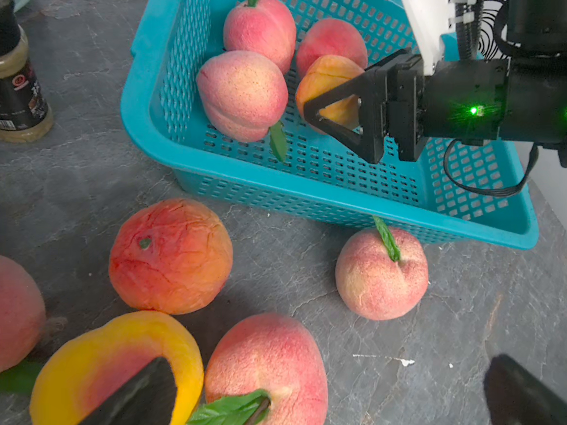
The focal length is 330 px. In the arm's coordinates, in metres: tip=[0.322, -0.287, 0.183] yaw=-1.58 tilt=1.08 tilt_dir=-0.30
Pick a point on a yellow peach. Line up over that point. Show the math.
Yellow peach: at (117, 359)
Going straight down, the gripper lands at: (229, 382)
Offset right in the picture ≈ -0.058 m
Offset up in the picture ≈ 0.008 m
Picture right, in the arm's axes = (cos(yaw), sin(yaw)) = (cos(-1.58), sin(-1.58)) = (-0.009, -1.000)
Picture up, in the arm's axes = (-sin(yaw), cos(yaw)) = (1.000, -0.009)
Move = offset right × picture right + offset up × picture up = -0.058 × (-0.009, -1.000) + 0.008 × (1.000, -0.009) = (0.009, 0.058) m
New position = tip + move = (0.322, -0.287) + (0.009, 0.058) = (0.331, -0.229) m
Length of the move = √(0.009² + 0.058²) = 0.059 m
Lined up already (within 0.02 m)? 0.059 ≥ 0.02, so no
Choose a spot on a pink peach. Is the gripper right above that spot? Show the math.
Pink peach: at (269, 384)
Going straight down, the gripper lands at: (229, 382)
Offset right in the picture ≈ 0.021 m
Offset up in the picture ≈ -0.001 m
Picture right, in the arm's axes = (cos(yaw), sin(yaw)) = (cos(-1.58), sin(-1.58)) = (-0.009, -1.000)
Picture up, in the arm's axes = (-sin(yaw), cos(yaw)) = (1.000, -0.009)
Move = offset right × picture right + offset up × picture up = 0.021 × (-0.009, -1.000) + (-0.001) × (1.000, -0.009) = (-0.001, -0.021) m
New position = tip + move = (0.322, -0.287) + (-0.001, -0.021) = (0.321, -0.308) m
Length of the move = √((-0.001)² + (-0.021)²) = 0.021 m
Lined up (within 0.02 m)? 0.021 ≥ 0.02, so no
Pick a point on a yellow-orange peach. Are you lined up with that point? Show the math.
Yellow-orange peach: at (328, 83)
Going straight down, the gripper lands at: (229, 382)
Offset right in the picture ≈ 0.044 m
Offset up in the picture ≈ 0.211 m
Picture right, in the arm's axes = (cos(yaw), sin(yaw)) = (cos(-1.58), sin(-1.58)) = (-0.009, -1.000)
Picture up, in the arm's axes = (-sin(yaw), cos(yaw)) = (1.000, -0.009)
Move = offset right × picture right + offset up × picture up = 0.044 × (-0.009, -1.000) + 0.211 × (1.000, -0.009) = (0.211, -0.046) m
New position = tip + move = (0.322, -0.287) + (0.211, -0.046) = (0.533, -0.333) m
Length of the move = √(0.211² + (-0.046)²) = 0.216 m
Lined up (within 0.02 m)? 0.216 ≥ 0.02, so no
